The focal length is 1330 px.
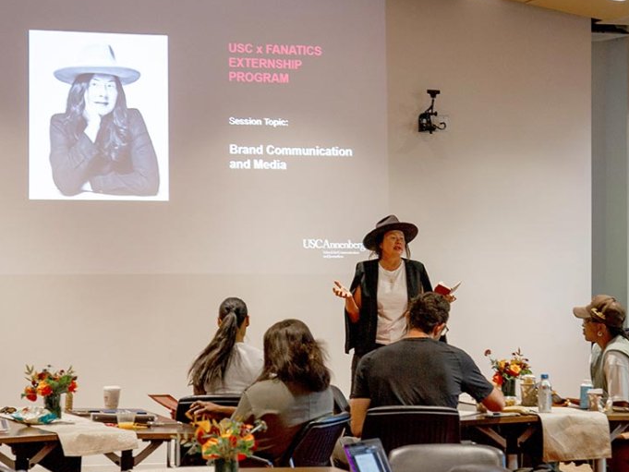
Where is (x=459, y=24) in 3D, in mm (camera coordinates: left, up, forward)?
(-1124, 1639, 10299)

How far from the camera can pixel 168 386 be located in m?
9.50

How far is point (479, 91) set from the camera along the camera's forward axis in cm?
1038

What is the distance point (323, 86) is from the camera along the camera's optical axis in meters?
9.87

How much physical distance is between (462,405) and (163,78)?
11.6 ft

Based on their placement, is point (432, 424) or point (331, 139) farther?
point (331, 139)

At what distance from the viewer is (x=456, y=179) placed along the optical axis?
33.8 ft

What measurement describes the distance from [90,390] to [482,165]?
347 cm

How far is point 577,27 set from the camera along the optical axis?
10.7 meters

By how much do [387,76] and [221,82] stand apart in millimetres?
1298

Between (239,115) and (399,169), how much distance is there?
4.33ft

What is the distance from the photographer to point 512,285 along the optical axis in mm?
10457

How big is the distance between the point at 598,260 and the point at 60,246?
5104mm

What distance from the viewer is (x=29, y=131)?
30.2 feet

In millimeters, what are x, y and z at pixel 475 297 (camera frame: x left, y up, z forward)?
(-1256, -484, 10352)

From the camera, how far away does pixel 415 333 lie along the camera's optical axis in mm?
6310

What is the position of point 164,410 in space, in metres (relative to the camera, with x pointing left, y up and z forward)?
(1.12, -1.30, 9.97)

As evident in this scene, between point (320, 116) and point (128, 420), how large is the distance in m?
3.77

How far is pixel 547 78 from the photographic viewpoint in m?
10.6

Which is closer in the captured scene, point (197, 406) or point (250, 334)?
point (197, 406)

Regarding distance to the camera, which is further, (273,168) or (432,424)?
(273,168)
